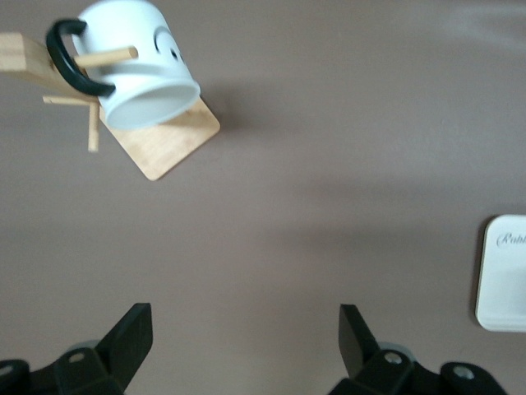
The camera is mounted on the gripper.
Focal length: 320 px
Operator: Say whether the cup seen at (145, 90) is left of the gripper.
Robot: yes
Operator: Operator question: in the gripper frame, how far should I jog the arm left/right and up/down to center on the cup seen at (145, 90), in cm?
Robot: left 9.5 cm, then up 14.8 cm
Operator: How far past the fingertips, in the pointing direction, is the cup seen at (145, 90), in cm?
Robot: 12.6 cm
